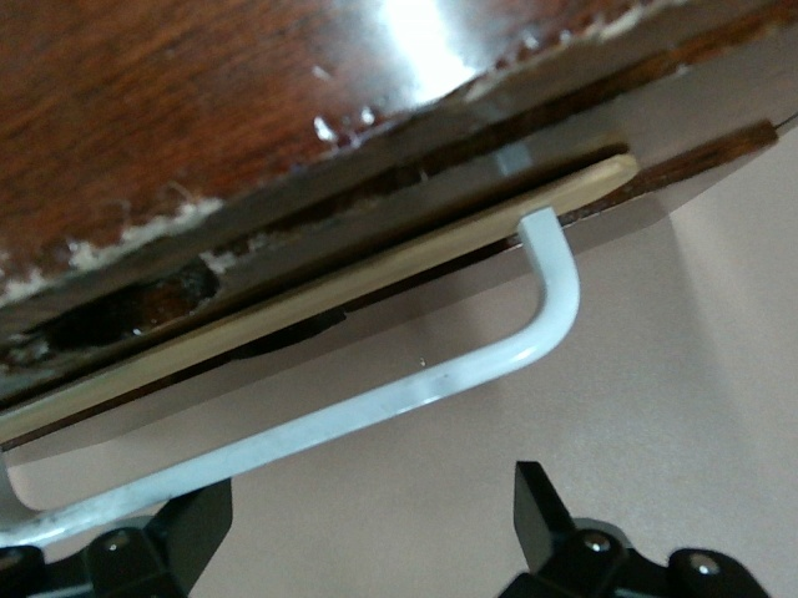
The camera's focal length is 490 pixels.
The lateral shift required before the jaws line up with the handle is 8.4 centimeters to the left.
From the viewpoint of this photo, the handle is 12.0 centimeters away.
